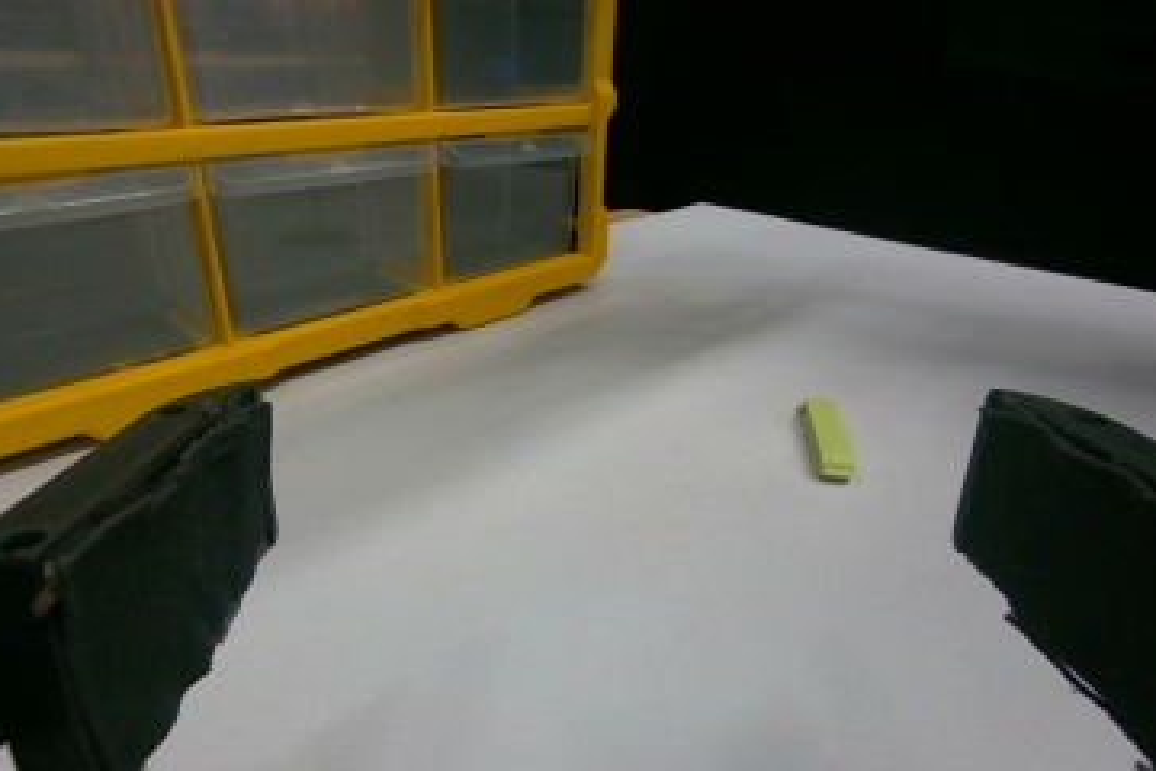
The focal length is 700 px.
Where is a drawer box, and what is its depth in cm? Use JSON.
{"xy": [36, 281], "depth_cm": 26.4}
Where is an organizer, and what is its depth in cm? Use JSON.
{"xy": [207, 191], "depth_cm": 29.1}
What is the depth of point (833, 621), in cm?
21.1
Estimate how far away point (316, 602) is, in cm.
21.3
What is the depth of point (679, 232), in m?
0.636
